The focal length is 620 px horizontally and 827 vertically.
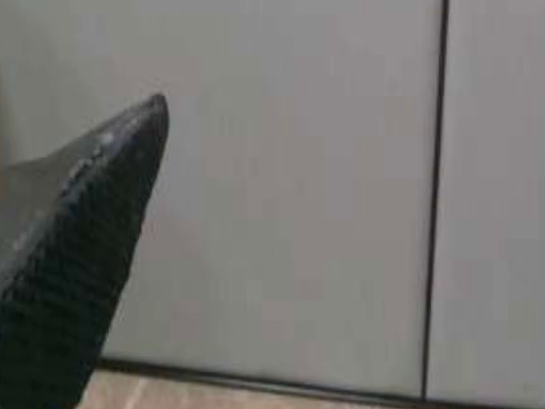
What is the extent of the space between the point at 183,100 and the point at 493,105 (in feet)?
1.15

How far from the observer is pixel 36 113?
2.601 feet

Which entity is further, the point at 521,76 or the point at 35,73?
the point at 35,73

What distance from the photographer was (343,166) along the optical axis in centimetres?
71.0

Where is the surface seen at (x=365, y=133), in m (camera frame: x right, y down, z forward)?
(0.104, -0.059, 0.691)

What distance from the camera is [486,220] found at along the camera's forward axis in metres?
0.69

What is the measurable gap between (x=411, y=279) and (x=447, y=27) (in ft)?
0.76

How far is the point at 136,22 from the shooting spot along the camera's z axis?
72.3 centimetres

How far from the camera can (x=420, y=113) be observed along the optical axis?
0.67 metres

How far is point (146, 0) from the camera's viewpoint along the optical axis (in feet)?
2.33

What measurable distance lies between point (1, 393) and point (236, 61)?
638mm

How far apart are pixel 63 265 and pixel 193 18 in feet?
2.08

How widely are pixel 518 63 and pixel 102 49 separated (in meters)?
0.47

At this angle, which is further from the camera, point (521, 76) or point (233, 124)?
point (233, 124)

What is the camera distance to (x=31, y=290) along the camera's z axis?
8.6 cm

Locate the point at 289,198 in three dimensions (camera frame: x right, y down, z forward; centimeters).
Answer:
(2.2, -0.6, 74.1)

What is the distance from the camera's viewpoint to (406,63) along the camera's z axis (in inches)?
25.71

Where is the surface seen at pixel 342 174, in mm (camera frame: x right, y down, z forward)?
(80, -26, 714)

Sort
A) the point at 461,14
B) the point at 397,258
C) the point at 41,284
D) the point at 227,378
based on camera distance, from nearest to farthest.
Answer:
the point at 41,284 < the point at 461,14 < the point at 397,258 < the point at 227,378

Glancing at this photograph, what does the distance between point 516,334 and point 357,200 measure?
22.5cm

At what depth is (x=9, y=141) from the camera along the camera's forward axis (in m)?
0.82

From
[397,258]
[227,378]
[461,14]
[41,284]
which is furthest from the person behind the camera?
[227,378]

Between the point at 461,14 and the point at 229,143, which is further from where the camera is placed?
the point at 229,143
